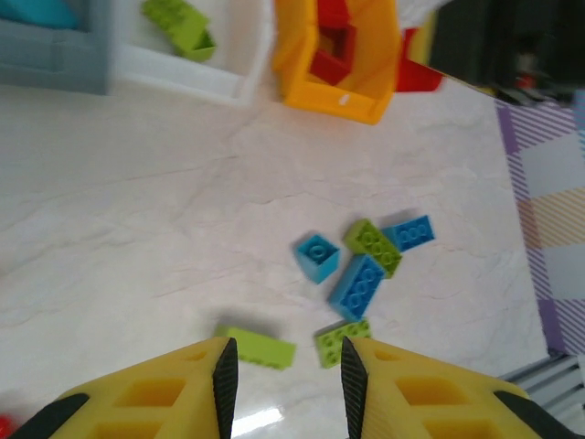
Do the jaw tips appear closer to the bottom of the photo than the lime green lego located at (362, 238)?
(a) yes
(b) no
a
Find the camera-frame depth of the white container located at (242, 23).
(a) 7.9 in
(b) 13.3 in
b
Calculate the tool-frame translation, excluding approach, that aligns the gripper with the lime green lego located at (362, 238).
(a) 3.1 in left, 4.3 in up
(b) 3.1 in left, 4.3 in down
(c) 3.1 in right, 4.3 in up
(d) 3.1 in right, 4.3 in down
d
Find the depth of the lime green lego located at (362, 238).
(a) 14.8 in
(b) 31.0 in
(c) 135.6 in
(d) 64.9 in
a
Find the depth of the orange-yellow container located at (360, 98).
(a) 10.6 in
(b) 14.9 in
b
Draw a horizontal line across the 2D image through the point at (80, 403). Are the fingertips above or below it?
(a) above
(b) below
a
